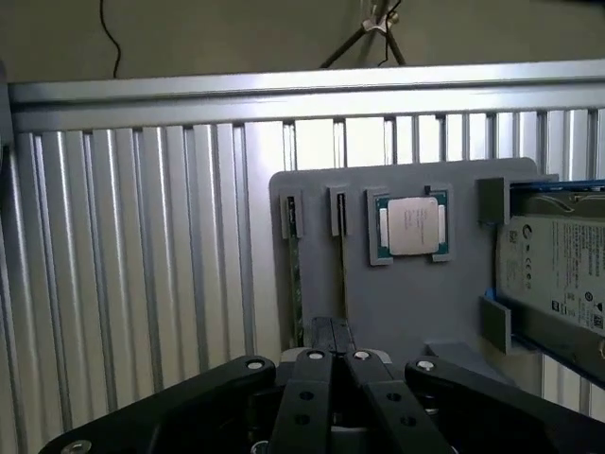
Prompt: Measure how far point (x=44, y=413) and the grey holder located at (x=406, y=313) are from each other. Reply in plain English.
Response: The distance separating point (x=44, y=413) and the grey holder located at (x=406, y=313) is roughly 12.4 in.

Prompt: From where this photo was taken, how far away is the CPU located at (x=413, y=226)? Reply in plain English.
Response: The z-distance from the camera to the CPU located at (x=413, y=226) is 10.9 in.

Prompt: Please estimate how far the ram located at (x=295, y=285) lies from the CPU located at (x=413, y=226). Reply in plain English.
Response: The 3D distance between the ram located at (x=295, y=285) and the CPU located at (x=413, y=226) comes to 3.9 in.

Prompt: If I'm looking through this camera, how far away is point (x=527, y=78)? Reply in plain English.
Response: Point (x=527, y=78) lies at roughly 11.3 in from the camera.

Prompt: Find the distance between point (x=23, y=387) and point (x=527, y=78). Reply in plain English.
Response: Point (x=527, y=78) lies at a distance from point (x=23, y=387) of about 19.0 in.

